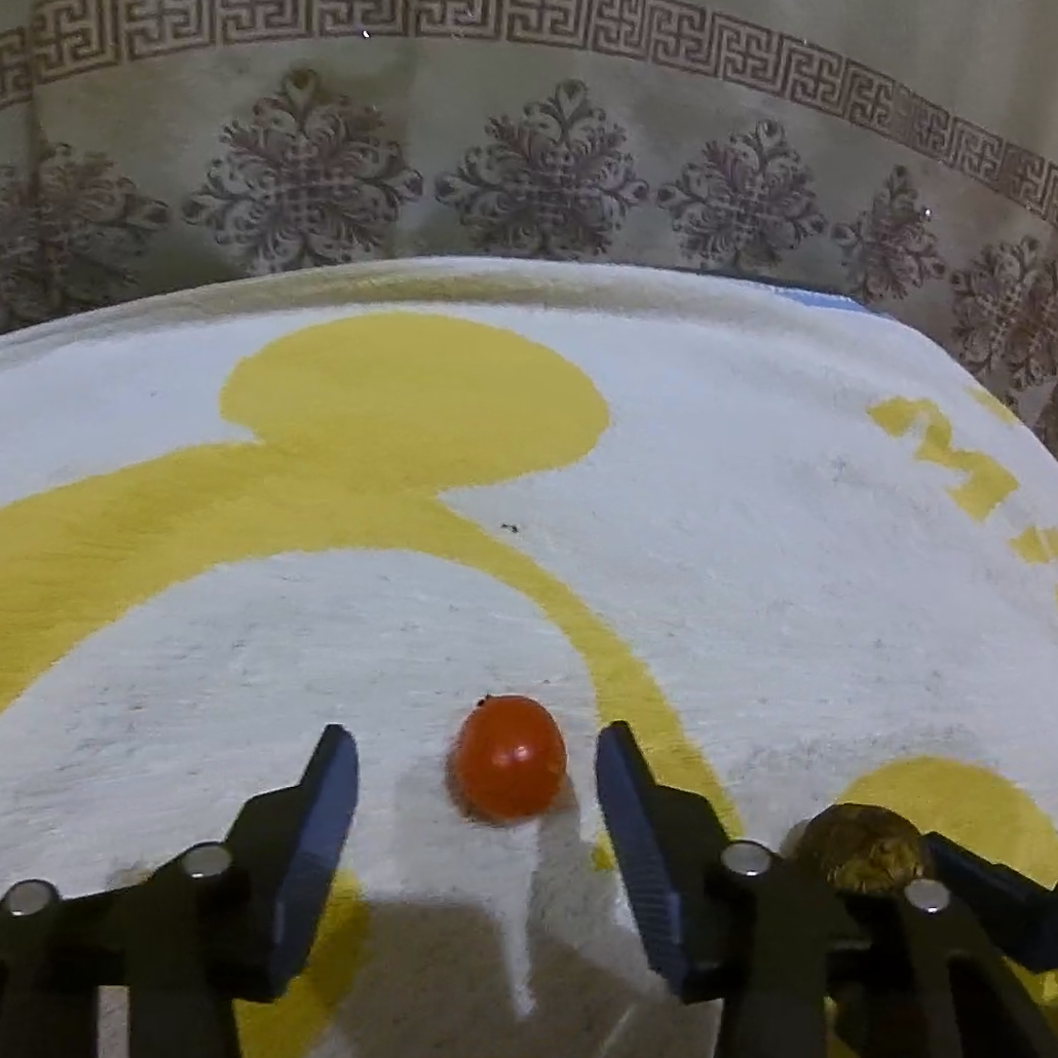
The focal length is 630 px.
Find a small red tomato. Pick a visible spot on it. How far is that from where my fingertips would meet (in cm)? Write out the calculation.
Where the fingertips would meet: at (475, 742), depth ≈ 13.1 cm
Small red tomato: at (509, 759), depth ≈ 12.8 cm
Ahead = object depth − fingertip depth = 12.8 − 13.1 = -0.3 cm
Right of the fingertips ≈ 0.7 cm
Down from the fingertips ≈ 0.3 cm
Distance = √(ahead² + right² + down²) = √((-0.3)² + 0.7² + 0.3²) = 0.8 cm
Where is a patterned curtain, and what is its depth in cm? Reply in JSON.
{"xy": [484, 155], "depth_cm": 31.1}
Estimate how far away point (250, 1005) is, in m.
0.10
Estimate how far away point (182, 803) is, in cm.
13.0
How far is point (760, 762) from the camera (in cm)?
14.9
